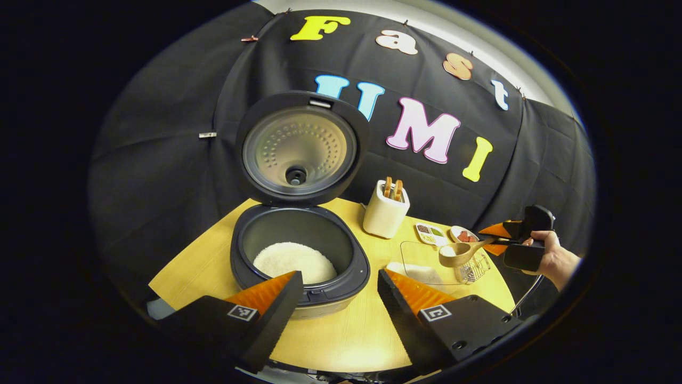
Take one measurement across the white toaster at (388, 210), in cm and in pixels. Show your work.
True span: about 13.3 cm
Edges: (368, 203), (404, 217)
Span in the image = sqrt((404 - 368)^2 + (217 - 203)^2) = 39 px
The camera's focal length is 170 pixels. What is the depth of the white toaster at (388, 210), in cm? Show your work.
Distance = focal length * true span / span in the image = 170 * 13.3 / 39 = 58.0 cm
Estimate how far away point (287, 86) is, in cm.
63.8
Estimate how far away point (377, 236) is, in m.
0.593
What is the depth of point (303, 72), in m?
0.611
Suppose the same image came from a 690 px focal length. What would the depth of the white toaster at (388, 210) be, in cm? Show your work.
Distance = focal length * true span / span in the image = 690 * 13.3 / 39 = 235.3 cm
